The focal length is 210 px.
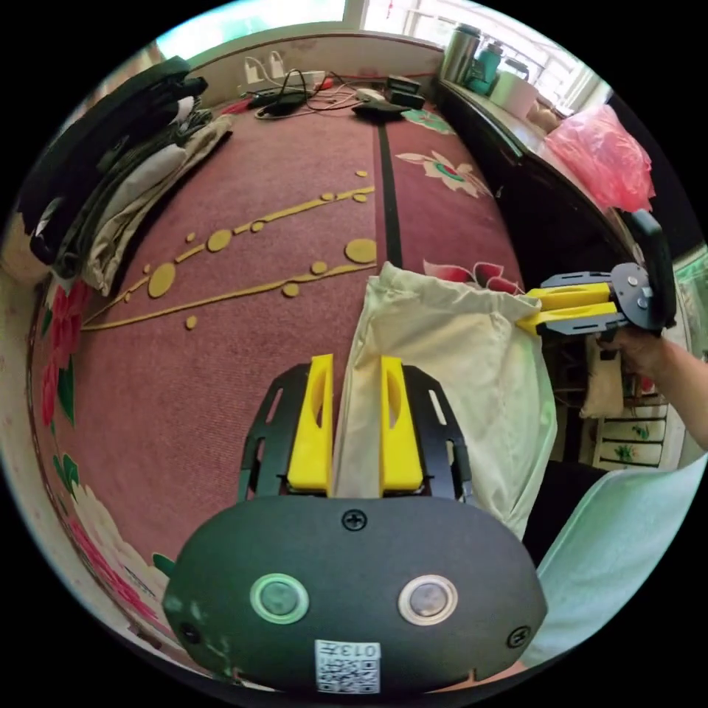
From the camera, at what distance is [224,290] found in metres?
0.187

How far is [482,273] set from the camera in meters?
0.215

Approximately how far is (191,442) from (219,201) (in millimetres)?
307

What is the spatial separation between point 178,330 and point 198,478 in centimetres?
16.1

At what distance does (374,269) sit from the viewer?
0.199m

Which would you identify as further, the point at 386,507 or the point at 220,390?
the point at 220,390

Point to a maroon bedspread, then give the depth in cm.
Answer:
(220,318), 18.3 cm

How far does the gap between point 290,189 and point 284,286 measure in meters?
0.147

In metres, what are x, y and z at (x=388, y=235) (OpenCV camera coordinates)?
(0.035, -0.138, 0.207)

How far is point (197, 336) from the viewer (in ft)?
0.588

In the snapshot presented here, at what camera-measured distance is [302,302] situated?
190 millimetres

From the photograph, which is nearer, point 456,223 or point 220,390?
point 220,390

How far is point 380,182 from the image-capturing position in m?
0.218

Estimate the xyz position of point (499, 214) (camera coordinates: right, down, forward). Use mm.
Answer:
(231, -236, 239)

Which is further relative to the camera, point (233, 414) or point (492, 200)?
point (492, 200)

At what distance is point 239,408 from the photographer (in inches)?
6.86

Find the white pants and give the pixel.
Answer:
(456,362)

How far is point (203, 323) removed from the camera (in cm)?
18.1

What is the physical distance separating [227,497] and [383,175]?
1.431 feet

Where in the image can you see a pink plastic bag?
(605, 159)
